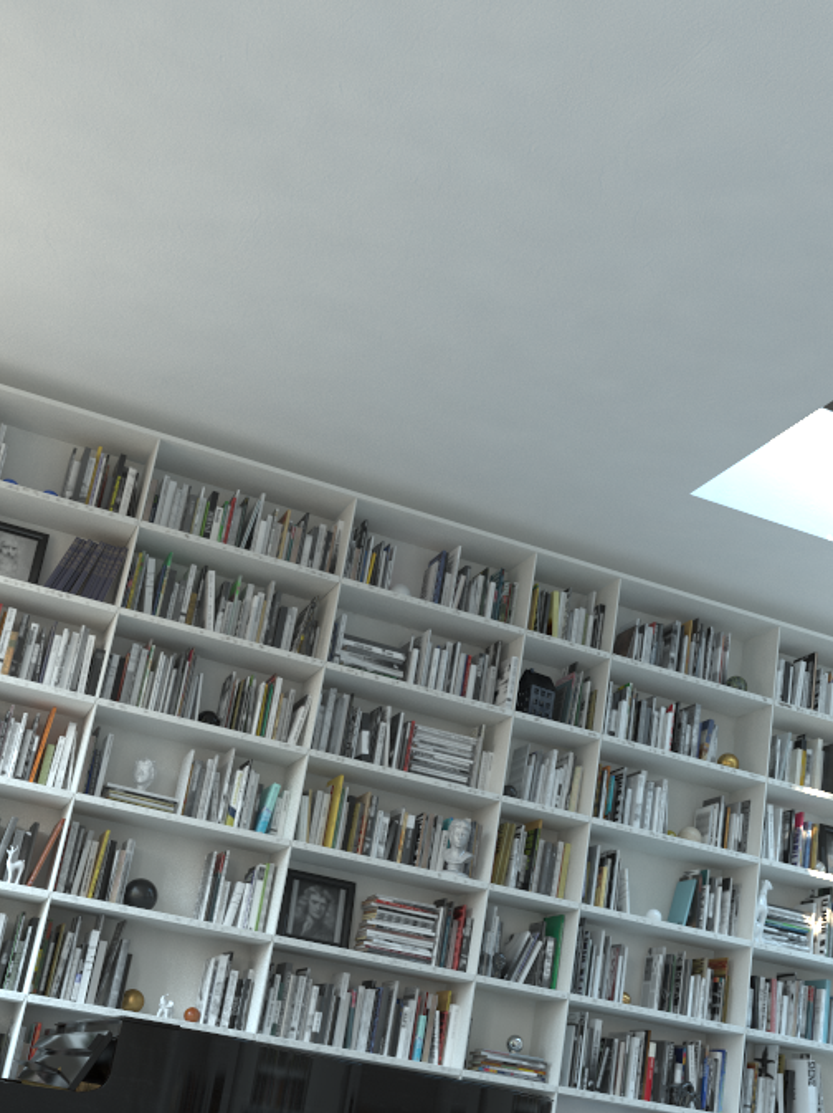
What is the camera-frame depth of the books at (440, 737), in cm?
623.9
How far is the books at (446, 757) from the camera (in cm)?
621.0
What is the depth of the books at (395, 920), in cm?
597.3
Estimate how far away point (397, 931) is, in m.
5.95
